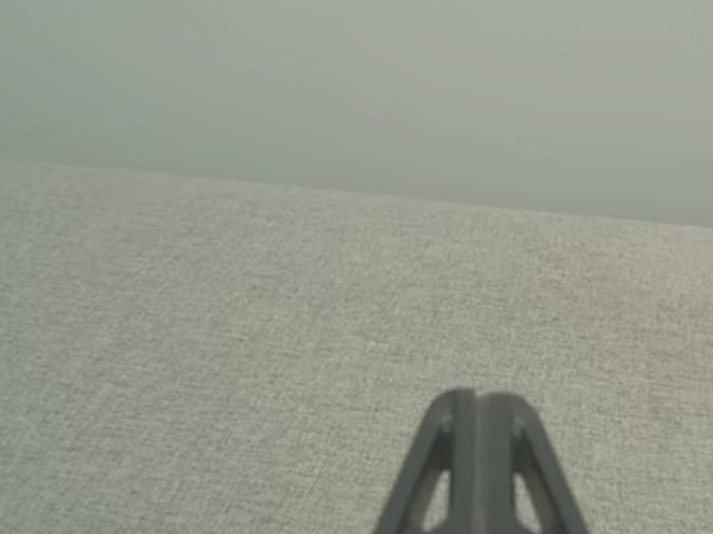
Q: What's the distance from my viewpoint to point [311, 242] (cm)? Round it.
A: 42 cm
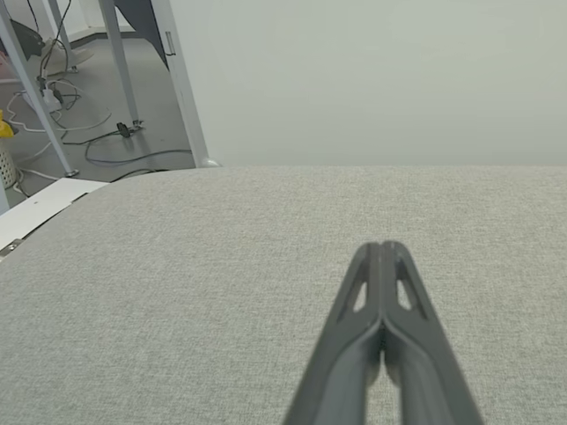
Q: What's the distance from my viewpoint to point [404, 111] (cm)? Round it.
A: 65 cm
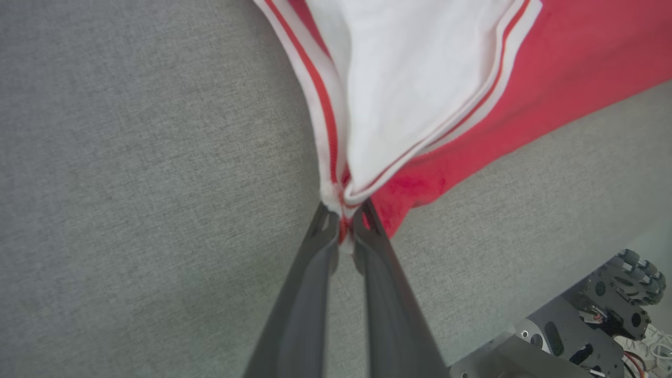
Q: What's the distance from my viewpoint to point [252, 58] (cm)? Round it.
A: 13 cm
